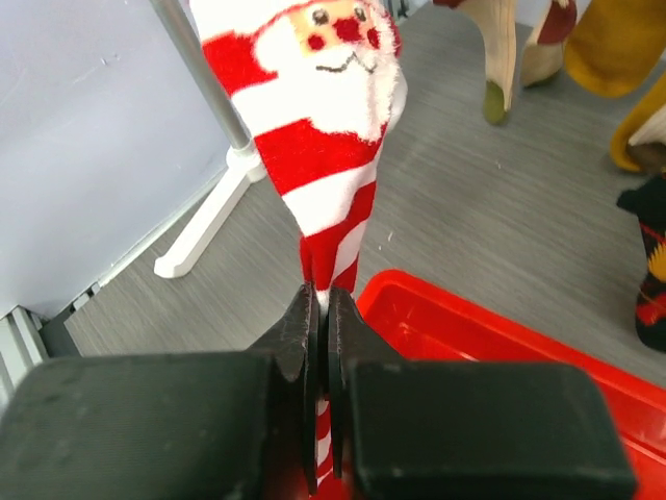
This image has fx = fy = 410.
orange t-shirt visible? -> no
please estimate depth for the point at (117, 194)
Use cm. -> about 53.3 cm
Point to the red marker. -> not in this picture
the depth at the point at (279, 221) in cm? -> about 48.7 cm
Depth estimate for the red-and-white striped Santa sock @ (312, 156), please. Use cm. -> about 11.0 cm
